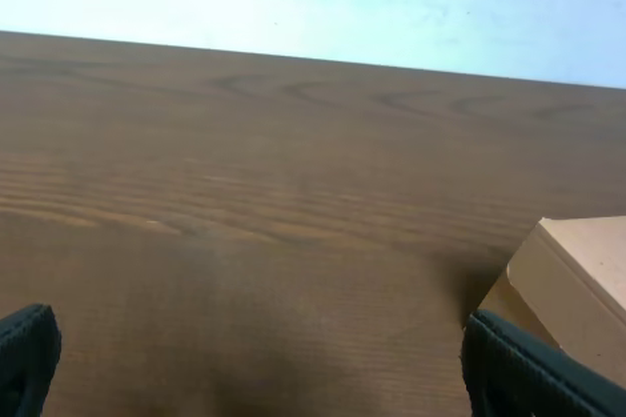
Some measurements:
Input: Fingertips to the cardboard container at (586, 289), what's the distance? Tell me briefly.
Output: It's 17.3 centimetres.
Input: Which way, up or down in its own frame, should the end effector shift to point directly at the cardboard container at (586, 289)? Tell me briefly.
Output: It's down in the gripper's frame.
